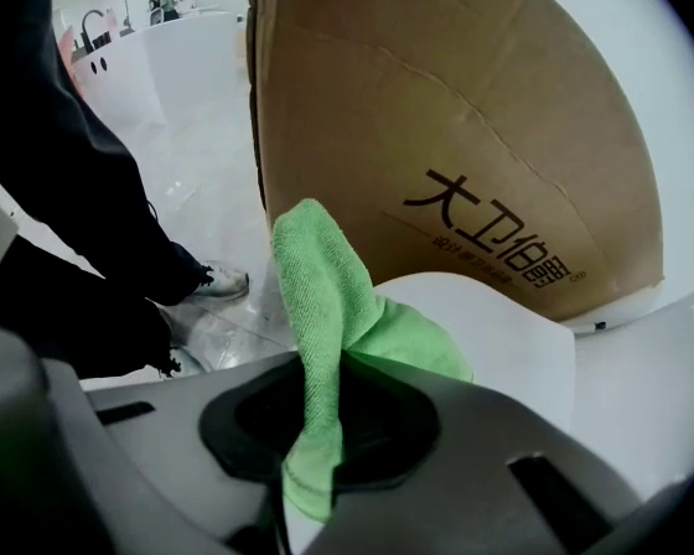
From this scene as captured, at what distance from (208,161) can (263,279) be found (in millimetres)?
579

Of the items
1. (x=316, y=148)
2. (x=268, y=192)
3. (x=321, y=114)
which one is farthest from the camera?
(x=268, y=192)

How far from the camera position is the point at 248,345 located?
44.9cm

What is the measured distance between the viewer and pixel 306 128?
178mm

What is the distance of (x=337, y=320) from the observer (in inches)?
4.20

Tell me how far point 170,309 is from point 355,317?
1.947ft

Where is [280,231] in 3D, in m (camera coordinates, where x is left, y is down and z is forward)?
(0.038, -0.027, 0.100)

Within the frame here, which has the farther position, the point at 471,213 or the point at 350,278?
the point at 471,213

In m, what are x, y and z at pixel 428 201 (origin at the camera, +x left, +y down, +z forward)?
(-0.108, -0.098, 0.226)

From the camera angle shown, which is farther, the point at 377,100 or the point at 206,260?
the point at 206,260

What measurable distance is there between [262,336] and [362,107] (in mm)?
520

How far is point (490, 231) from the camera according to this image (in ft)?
0.761

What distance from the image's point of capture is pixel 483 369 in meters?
0.152

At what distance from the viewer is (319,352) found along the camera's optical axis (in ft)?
0.324

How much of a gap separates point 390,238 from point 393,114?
18.9cm

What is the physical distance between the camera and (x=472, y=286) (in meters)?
0.176

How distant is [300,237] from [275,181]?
225 millimetres

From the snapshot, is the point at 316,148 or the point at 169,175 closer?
the point at 316,148

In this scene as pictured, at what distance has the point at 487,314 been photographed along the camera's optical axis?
17.3 centimetres

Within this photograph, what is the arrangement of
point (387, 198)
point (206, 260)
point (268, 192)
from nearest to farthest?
point (387, 198) → point (268, 192) → point (206, 260)

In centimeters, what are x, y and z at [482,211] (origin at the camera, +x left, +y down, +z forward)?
(-17.9, -8.3, 21.1)

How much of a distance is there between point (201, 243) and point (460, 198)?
66.1 cm

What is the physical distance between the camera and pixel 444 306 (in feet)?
0.522
